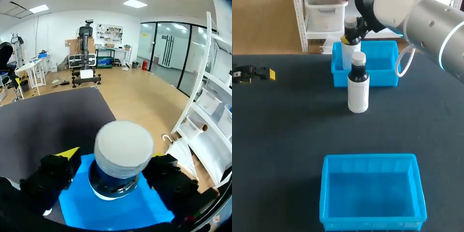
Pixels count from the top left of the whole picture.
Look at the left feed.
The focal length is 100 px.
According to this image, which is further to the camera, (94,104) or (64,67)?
(64,67)

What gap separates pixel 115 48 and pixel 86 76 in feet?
8.06

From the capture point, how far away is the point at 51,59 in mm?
2827

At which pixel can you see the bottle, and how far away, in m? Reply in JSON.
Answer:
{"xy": [123, 145], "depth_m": 0.057}

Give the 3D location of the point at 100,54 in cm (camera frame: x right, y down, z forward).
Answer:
(-58.9, -234.7, 336.0)

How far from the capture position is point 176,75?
271.5 centimetres

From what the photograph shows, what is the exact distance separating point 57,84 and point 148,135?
2.76 meters

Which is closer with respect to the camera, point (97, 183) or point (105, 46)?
point (97, 183)

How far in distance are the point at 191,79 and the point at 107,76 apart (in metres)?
2.54

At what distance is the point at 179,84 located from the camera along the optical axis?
2707 mm

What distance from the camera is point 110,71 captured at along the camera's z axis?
3.15 m

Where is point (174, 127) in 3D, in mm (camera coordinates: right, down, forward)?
(825, 164, 1266)

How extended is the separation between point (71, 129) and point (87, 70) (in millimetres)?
2139

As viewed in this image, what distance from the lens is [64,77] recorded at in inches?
100.69

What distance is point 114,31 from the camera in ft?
10.17

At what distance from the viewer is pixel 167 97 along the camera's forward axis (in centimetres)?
224.5

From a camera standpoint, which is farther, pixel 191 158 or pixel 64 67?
pixel 64 67

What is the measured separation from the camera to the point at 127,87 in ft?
7.82
